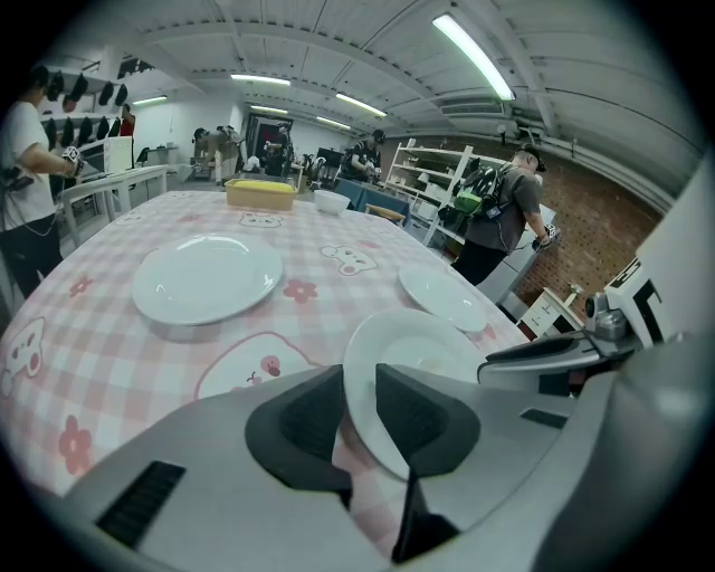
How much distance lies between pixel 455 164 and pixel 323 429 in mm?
3919

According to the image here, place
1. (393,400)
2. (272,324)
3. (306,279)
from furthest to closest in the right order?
(306,279), (272,324), (393,400)

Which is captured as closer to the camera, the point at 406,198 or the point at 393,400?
the point at 393,400

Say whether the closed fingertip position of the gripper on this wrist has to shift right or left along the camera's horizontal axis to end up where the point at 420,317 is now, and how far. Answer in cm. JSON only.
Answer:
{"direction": "right", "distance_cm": 5.1}

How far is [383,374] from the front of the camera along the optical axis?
94mm

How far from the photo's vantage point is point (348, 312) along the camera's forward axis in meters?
0.17

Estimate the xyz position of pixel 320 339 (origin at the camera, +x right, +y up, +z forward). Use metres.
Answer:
(-0.030, -0.045, 0.131)

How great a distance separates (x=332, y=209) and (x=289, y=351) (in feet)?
1.32

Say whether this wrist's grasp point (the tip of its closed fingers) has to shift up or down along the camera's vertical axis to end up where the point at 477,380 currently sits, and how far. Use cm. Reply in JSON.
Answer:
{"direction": "down", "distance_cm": 3.9}

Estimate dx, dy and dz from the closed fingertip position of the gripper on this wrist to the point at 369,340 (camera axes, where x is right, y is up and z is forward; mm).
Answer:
(1, 8, 18)

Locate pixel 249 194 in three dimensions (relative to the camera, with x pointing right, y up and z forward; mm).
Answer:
(-235, 193, 308)

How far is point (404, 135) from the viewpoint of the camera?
377.4 cm

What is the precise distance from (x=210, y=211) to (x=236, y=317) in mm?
293

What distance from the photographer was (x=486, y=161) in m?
1.83

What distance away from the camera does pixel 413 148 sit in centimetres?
308.2

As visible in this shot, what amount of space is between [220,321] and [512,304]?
3029 millimetres

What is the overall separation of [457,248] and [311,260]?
126.20 inches

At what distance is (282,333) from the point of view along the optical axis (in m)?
0.12

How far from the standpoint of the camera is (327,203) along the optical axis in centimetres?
41.4

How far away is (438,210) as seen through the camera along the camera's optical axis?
2641 mm

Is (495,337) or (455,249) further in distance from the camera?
(455,249)

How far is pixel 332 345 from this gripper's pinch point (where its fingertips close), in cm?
3.4

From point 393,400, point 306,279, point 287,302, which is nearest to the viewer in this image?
point 393,400

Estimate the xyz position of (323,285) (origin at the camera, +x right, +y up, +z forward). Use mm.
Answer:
(-38, -3, 188)

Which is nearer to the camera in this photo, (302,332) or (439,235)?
(302,332)

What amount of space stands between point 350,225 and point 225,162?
11.832 feet

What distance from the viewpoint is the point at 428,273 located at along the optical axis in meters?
0.30
